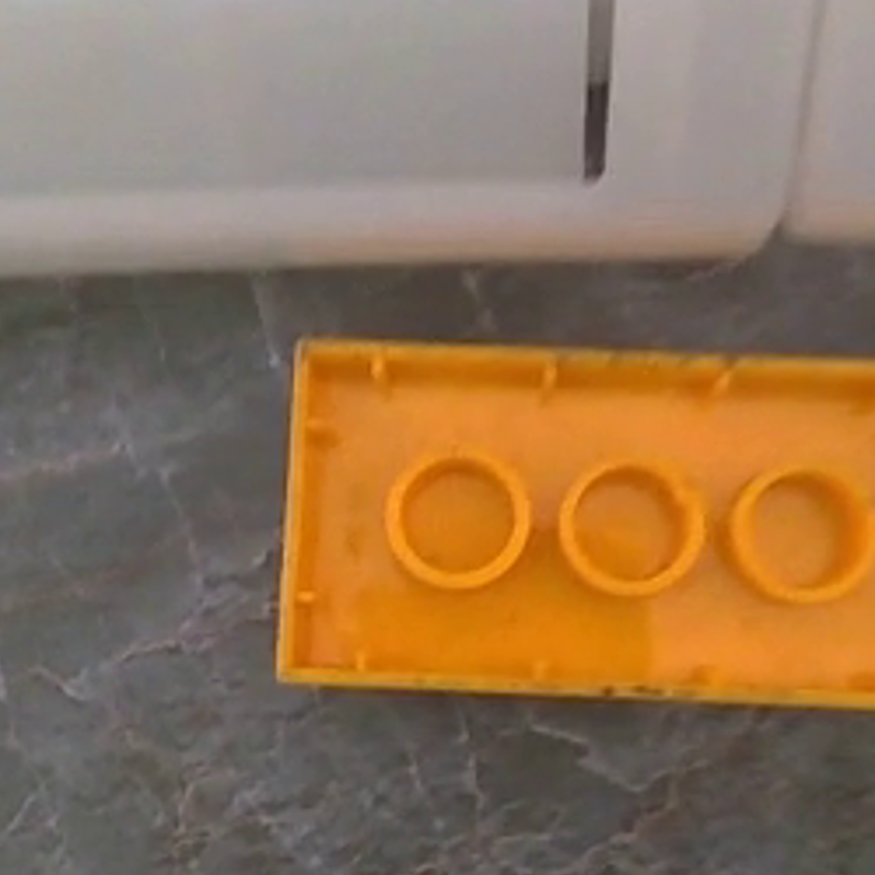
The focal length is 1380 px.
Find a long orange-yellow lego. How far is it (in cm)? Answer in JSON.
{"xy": [519, 519], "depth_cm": 12.5}
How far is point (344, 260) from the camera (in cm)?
11.3
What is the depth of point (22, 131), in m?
0.105
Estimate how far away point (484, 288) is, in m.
0.143
